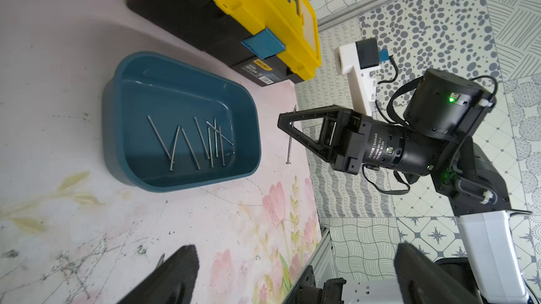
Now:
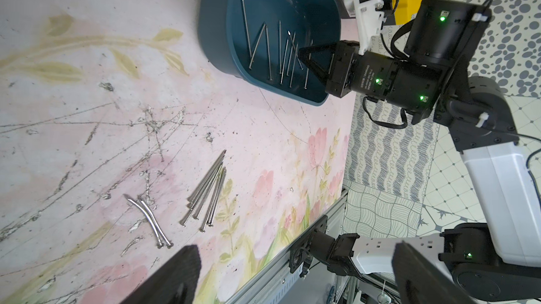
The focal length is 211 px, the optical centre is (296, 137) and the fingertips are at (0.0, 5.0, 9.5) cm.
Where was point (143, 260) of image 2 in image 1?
out of view
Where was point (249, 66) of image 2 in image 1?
[170, 168]
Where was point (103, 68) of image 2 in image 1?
[3, 238]
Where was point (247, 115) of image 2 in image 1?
[182, 210]
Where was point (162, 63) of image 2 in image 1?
[71, 207]
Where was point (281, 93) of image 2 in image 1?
[213, 178]
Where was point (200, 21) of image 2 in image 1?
[105, 154]
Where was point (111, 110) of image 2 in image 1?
[18, 274]
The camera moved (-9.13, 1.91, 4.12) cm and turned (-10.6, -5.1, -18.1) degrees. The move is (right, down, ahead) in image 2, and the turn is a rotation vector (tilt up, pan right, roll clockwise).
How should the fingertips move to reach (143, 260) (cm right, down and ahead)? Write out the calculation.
In image 1: out of view, so can't triangulate
Depth by eye ≈ 22.7 cm
Right of the camera ≈ -16.4 cm
Down from the camera ≈ 12.4 cm
Offset = (right, down, depth) - fingertips = (-16.4, 12.4, 22.7) - (0.0, 5.0, 9.5) = (-16.4, 7.4, 13.2) cm
Between the fingers? no
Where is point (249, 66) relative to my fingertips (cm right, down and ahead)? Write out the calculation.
In image 1: (170, 168)
Lens distortion: small
With the camera's turn undone = (170, 168) rotated by (10.6, 5.1, 18.1) degrees = (196, 93)
Parallax in x = 196 - 249 = -53 px
Pixels from centre = 196 - 296 = -100 px
Depth = (focal length × move right - pixels from centre × move ahead) / parallax = (211 × (-9.13) - (-100) × 4.12) / (-53) = (-1926.43 - (-412)) / (-53) = -1514.43 / (-53) = 28.6 cm
Right of the camera ≈ -6.3 cm
Down from the camera ≈ -9.1 cm
Offset = (right, down, depth) - fingertips = (-6.3, -9.1, 28.6) - (0.0, 5.0, 9.5) = (-6.3, -14.1, 19.1) cm
Between the fingers? no
